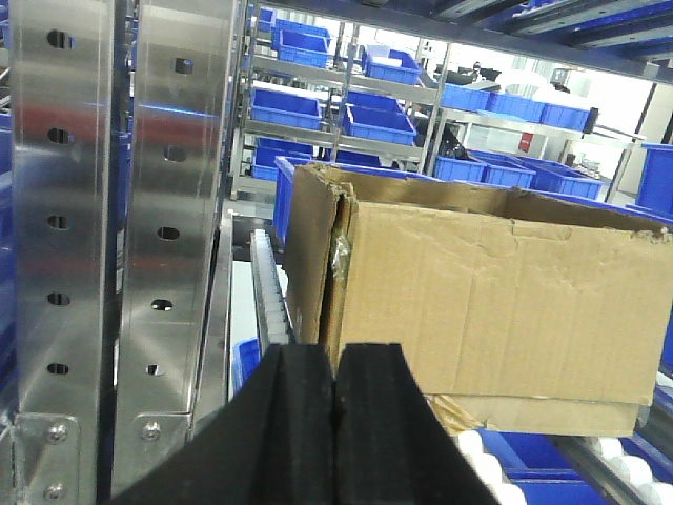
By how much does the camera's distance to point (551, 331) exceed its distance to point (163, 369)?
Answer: 0.116 metres
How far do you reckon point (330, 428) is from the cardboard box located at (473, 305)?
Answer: 0.367 metres
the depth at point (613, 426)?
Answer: 0.484 metres
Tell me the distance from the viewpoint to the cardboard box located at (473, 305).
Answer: 0.430 metres
